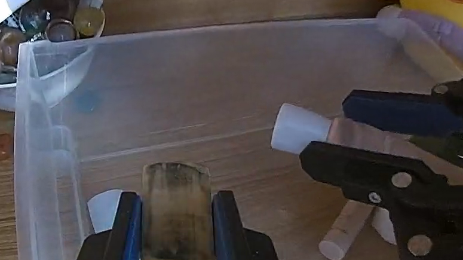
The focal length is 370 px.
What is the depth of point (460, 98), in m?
0.12
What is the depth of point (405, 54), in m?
0.23
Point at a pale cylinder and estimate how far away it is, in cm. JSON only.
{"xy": [343, 233], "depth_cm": 17.5}
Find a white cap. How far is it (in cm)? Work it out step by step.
Position in the image: (304, 130)
Opposite edges: (295, 154), (306, 110)
Apparent span = sqrt((306 - 295)**2 + (154 - 110)**2) = 45 px
Actual span ~ 1.9 cm
Depth = focal length * actual span / apparent span = 370 * 1.9 / 45 = 15.6 cm
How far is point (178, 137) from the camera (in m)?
0.23
